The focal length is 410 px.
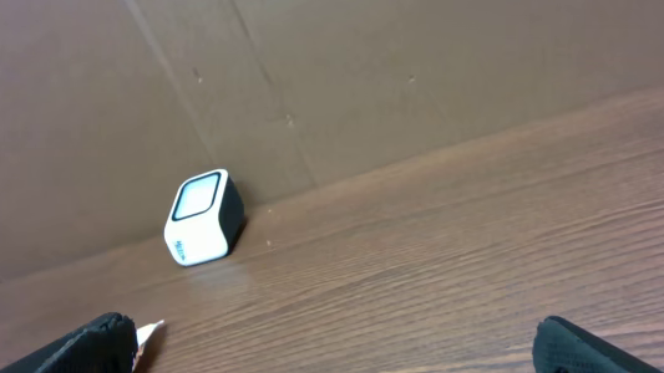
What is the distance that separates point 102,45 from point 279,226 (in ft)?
1.235

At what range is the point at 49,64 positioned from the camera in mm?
631

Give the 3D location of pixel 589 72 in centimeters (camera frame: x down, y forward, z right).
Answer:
(-15.4, 53.3, 34.9)

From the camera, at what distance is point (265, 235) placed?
0.580 meters

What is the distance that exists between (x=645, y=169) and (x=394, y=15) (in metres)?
0.342

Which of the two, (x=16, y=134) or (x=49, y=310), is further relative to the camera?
(x=16, y=134)

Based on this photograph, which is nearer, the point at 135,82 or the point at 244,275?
the point at 244,275

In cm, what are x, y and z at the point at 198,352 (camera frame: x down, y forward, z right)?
(16.7, 40.8, -13.4)

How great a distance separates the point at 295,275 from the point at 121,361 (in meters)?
0.379

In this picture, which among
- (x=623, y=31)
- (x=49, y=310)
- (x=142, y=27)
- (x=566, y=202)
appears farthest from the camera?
(x=49, y=310)

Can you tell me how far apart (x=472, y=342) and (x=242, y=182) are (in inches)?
19.07

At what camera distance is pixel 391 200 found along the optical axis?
0.531 meters

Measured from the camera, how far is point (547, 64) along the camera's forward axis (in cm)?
53.5

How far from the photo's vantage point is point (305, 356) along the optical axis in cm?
34.9

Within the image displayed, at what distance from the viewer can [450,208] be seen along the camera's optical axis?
463mm

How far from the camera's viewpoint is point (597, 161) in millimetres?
433

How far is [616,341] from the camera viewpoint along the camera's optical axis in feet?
0.840

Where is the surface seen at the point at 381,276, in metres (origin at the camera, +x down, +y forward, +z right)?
(0.090, 0.404, 0.050)

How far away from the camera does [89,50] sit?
61.1cm

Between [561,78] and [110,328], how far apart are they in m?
0.609

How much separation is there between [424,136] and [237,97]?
0.949 feet

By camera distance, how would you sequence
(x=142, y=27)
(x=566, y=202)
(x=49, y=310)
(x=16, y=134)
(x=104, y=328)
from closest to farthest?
(x=104, y=328), (x=566, y=202), (x=142, y=27), (x=49, y=310), (x=16, y=134)

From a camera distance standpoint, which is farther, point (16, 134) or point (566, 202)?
point (16, 134)
